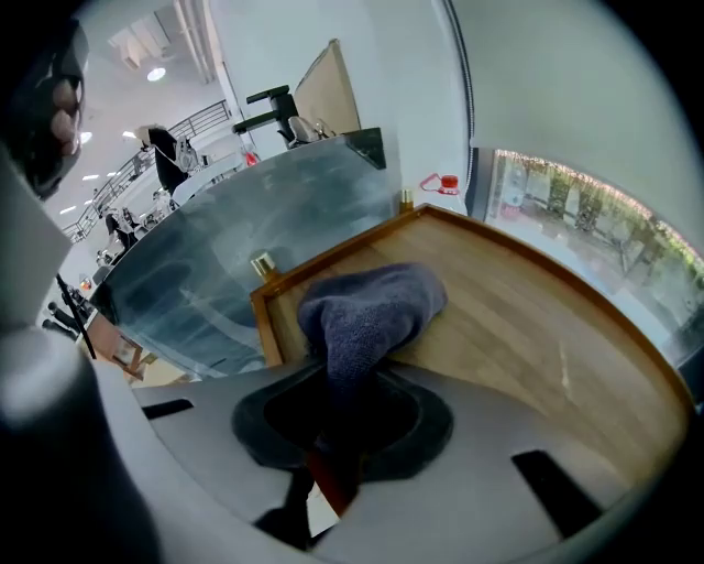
Operator: I'd like the distance from the camera to the spot at pixel 239,208. Reply in plain English.
Robot: Depth: 6.5 in.
Operator: I need to know which of the spot at pixel 229,199 and the spot at pixel 309,188 is farther from the camera. Reply in plain English.
Robot: That would be the spot at pixel 309,188.
Operator: Compare the spot at pixel 251,249 with the spot at pixel 218,228: which one is closer to the camera? Reply in plain English.
Robot: The spot at pixel 218,228 is nearer.
Operator: For this image, is the camera closer to the spot at pixel 232,160 or not, when compared with the spot at pixel 474,332? Reply YES or NO.
Robot: NO
